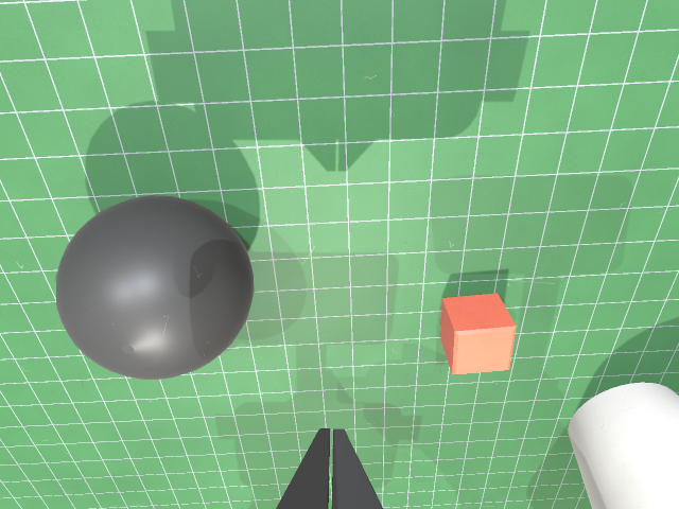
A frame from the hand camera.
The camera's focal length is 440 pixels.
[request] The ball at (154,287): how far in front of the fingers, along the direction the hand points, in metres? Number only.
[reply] 0.027
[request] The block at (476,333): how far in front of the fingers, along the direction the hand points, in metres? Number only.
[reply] 0.064
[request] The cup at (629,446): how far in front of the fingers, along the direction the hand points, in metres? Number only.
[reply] 0.056
